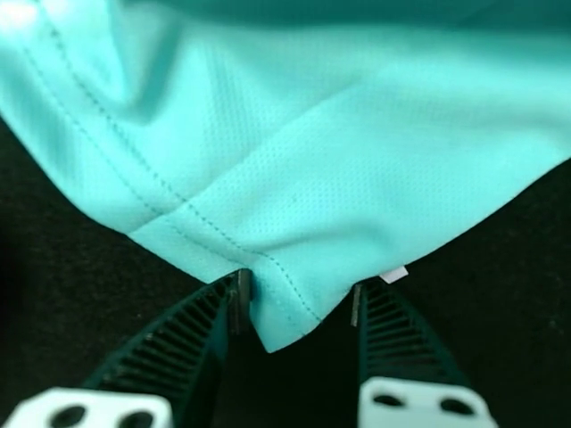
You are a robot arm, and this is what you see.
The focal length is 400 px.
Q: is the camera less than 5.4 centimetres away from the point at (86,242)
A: nope
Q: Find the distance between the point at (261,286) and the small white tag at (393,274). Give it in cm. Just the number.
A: 4.0
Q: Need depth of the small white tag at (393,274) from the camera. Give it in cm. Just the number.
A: 12.4
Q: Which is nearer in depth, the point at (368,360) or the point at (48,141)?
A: point at (368,360)
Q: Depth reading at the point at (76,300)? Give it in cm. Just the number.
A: 13.9
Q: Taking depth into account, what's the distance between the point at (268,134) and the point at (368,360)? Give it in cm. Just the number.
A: 6.2
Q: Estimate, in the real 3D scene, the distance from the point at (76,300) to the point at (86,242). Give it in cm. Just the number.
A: 2.3
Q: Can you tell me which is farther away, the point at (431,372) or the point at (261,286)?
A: point at (261,286)
